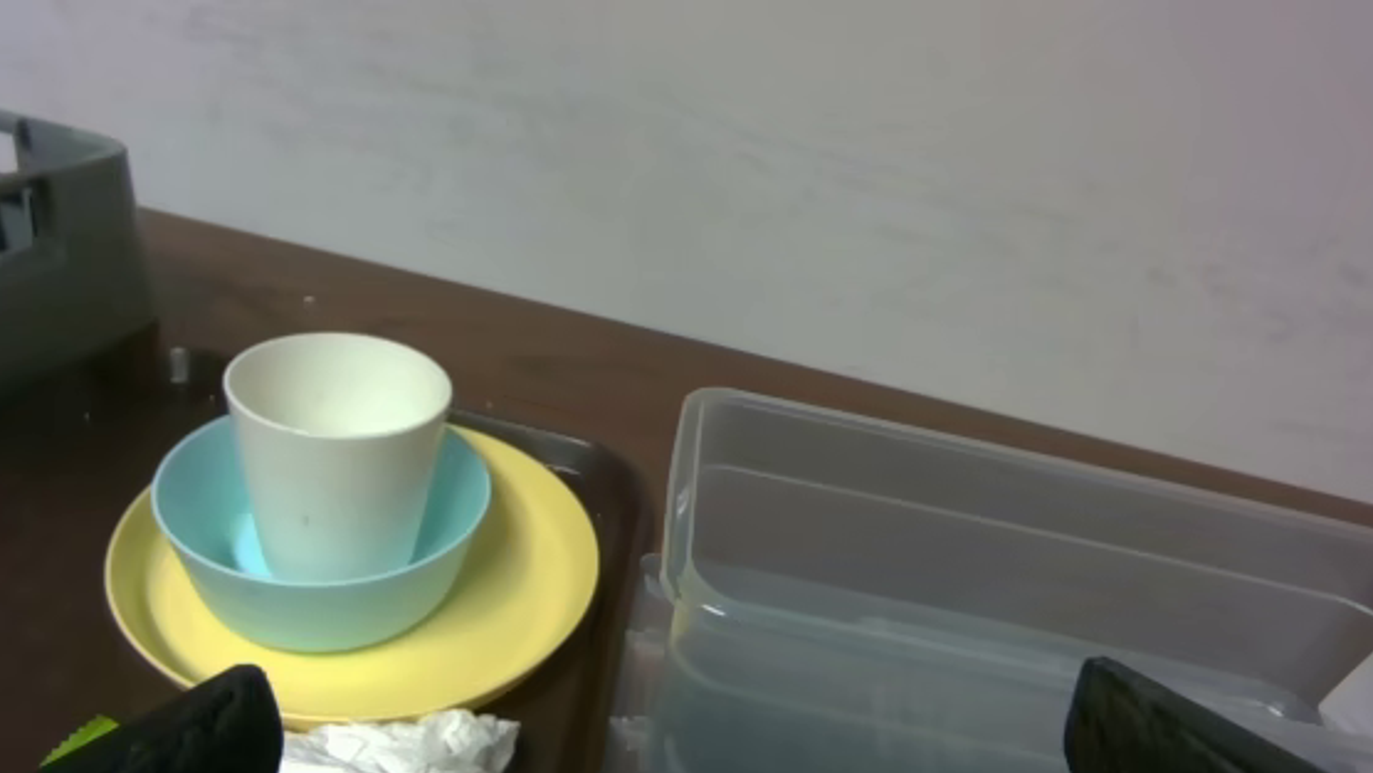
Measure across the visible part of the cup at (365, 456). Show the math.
Physical size ≈ 6.4 cm
Endpoints: (240, 456), (435, 456)
Size in the image = 435 − 240 = 195 px
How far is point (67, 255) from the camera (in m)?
0.403
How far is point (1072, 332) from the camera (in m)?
0.575
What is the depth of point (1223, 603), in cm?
35.1
